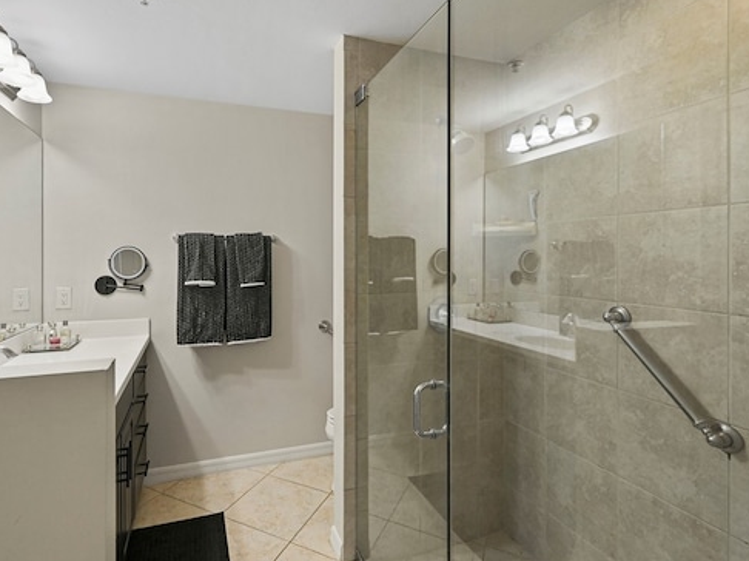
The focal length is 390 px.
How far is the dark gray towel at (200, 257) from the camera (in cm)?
246.3
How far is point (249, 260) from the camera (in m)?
2.555
